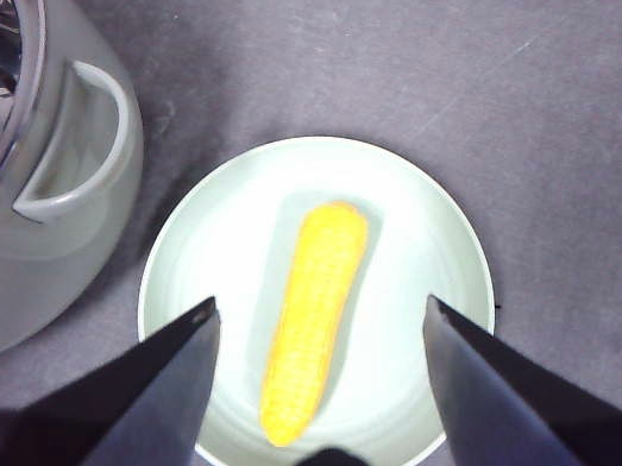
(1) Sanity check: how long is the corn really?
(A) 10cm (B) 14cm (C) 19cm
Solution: B
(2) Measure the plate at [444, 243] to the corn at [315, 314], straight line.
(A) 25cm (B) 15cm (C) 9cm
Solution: C
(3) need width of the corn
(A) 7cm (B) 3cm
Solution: B
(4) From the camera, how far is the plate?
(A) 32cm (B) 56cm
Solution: A
